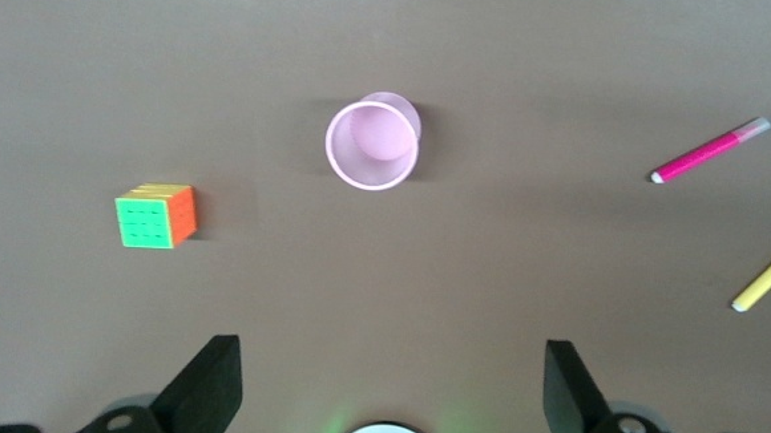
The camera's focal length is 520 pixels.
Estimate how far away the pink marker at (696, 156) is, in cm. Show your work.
True size ≈ 13.7 cm
Edge pixels: (652, 180), (766, 121)
Size in pixels = sqrt((766 - 652)^2 + (180 - 121)^2) = 128 px
Distance from the camera = focal length * true size / size in pixels = 520 * 13.7 / 128 = 55.7 cm
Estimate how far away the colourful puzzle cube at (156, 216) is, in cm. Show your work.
True size ≈ 7.7 cm
Edge pixels: (156, 183), (156, 247)
Size in pixels = 247 - 183 = 64 px
Distance from the camera = focal length * true size / size in pixels = 520 * 7.7 / 64 = 62.6 cm
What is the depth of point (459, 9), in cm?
55.3
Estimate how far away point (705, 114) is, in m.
0.569
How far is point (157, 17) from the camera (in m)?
0.575
